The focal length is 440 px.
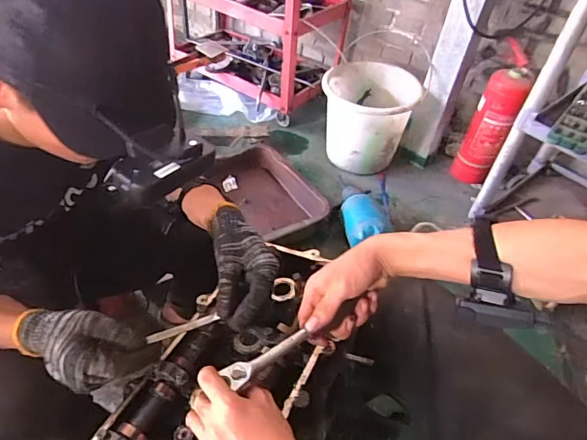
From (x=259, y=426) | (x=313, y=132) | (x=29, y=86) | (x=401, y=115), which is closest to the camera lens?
(x=29, y=86)

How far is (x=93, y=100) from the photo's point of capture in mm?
369

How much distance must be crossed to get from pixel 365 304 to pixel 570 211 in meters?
1.298

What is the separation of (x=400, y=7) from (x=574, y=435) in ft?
5.423

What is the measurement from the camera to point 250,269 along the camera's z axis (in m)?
0.523

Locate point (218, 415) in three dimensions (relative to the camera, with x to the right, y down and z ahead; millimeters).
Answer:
(-68, 176, 393)

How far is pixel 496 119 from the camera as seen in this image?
1508 millimetres

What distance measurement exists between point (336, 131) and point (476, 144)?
0.505 m

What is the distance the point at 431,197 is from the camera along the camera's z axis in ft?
5.283

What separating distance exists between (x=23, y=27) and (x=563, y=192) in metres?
1.628

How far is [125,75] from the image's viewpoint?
0.380 metres

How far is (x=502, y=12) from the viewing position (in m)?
1.515

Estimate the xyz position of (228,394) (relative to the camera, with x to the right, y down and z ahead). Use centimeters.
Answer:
(-6.1, 16.2, 40.6)

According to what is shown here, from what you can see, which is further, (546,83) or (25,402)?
(546,83)

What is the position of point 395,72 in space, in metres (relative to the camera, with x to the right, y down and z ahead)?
(0.387, -0.564, 1.681)

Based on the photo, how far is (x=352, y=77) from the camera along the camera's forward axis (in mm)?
1638

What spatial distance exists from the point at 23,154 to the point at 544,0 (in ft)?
5.160

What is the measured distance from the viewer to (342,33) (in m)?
1.861

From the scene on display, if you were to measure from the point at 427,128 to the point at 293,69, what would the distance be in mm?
558

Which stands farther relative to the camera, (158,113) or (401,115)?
(401,115)

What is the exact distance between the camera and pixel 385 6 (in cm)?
175.3

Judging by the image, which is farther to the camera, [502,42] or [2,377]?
[502,42]

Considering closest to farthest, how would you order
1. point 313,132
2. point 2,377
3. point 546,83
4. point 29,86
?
point 29,86 → point 2,377 → point 546,83 → point 313,132
